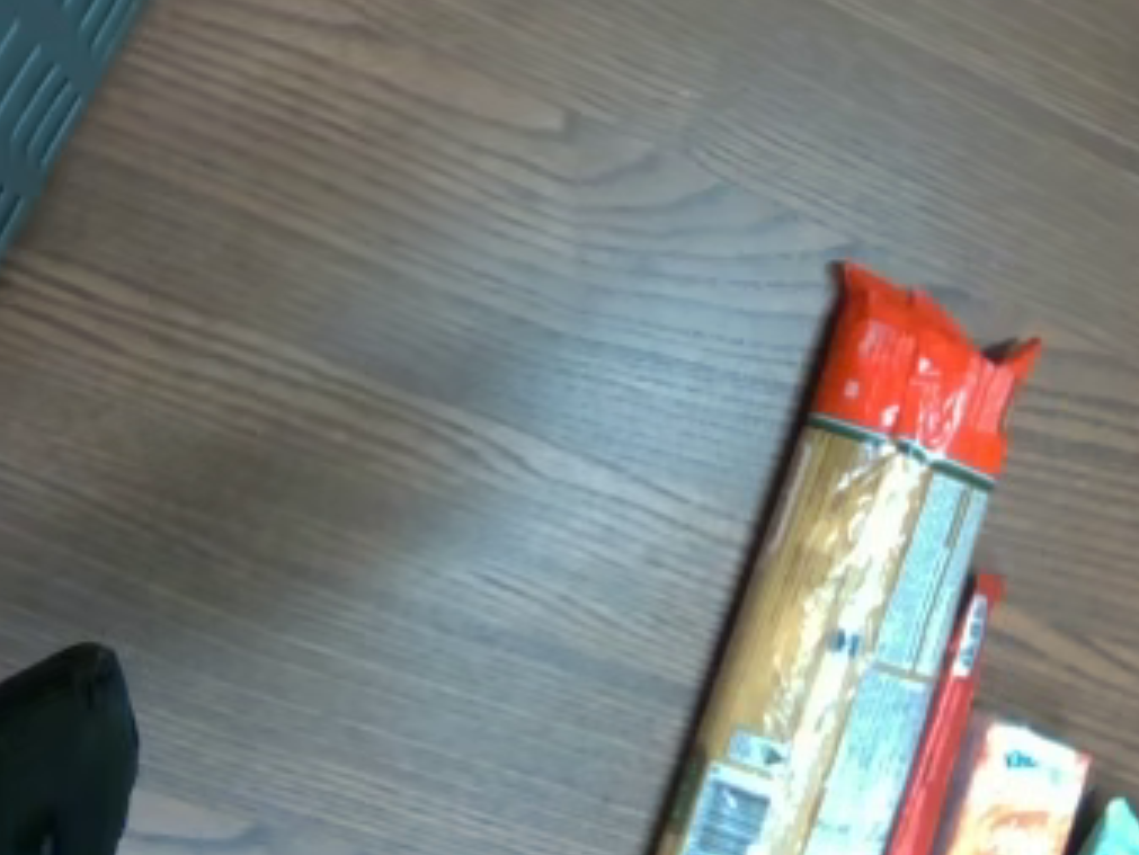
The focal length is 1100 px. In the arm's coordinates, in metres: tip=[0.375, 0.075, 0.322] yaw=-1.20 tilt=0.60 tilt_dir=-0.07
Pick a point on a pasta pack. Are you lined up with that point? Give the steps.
Pasta pack: pixel (877, 640)
Spot straight below the gripper: (449, 472)
Error right in the image ≈ 0.157 m
Error up in the image ≈ -0.062 m
Image right, in the arm's axes = (cos(yaw), sin(yaw)) = (cos(-1.20), sin(-1.20)) = (0.362, -0.932)
Image up, in the arm's axes = (-sin(yaw), cos(yaw)) = (0.932, 0.362)
Move = error right * image right + error up * image up = 0.157 * (0.362, -0.932) + (-0.062) * (0.932, 0.362) = (-0.001, -0.169) m
Target = tip + move = (0.375, 0.075) + (-0.001, -0.169) = (0.374, -0.094) m
Length of the move = sqrt((-0.001)^2 + (-0.169)^2) = 0.169 m
Lined up (within 0.02 m)? 0.169 >= 0.02, so no
